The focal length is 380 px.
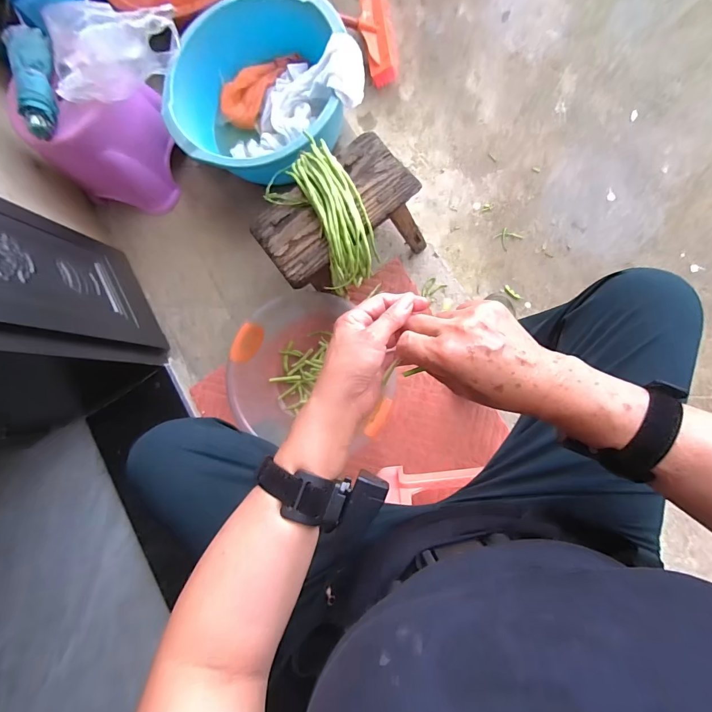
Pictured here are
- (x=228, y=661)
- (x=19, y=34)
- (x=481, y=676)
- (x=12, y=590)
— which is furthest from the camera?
(x=12, y=590)

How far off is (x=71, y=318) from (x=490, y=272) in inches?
31.30

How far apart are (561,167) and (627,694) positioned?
917mm

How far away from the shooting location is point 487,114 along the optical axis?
815mm

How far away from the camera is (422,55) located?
824mm

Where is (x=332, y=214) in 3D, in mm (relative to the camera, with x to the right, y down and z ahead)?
(-36, -226, 593)

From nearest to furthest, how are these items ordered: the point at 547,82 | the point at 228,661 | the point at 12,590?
the point at 228,661 → the point at 12,590 → the point at 547,82

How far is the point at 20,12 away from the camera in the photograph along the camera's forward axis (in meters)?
0.630

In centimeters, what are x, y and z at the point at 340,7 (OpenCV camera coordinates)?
(-3.4, -80.8, 85.4)

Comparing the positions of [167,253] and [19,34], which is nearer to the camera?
[19,34]

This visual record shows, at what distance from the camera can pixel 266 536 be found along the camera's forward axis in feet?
0.869

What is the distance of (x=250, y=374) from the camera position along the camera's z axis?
0.721 m

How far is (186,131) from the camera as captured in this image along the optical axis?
68.8cm

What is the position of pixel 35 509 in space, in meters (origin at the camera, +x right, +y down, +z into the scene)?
(-0.601, 0.288, 0.741)

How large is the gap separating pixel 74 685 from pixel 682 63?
1.635 meters

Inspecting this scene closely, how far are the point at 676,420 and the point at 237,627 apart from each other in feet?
1.021

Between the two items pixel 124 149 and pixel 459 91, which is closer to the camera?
pixel 124 149

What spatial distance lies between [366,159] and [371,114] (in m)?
0.334

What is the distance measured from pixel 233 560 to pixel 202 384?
59.7 centimetres

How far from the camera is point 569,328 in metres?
0.440

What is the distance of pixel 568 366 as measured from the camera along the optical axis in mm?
273

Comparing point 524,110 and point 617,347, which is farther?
point 524,110

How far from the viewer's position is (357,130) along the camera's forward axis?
2.837 ft
